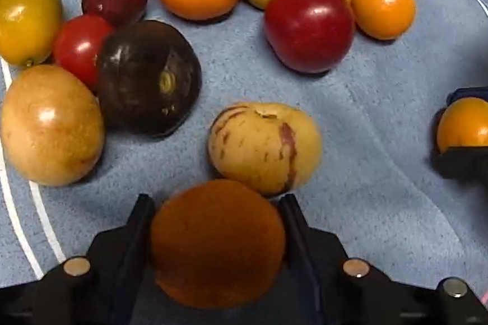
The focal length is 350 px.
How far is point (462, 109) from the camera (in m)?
0.135
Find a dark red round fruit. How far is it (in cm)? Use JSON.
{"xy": [310, 25], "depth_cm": 13.1}
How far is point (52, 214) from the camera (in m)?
0.123
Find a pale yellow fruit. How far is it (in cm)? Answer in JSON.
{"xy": [266, 146], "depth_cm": 11.0}
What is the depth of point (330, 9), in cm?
13.1
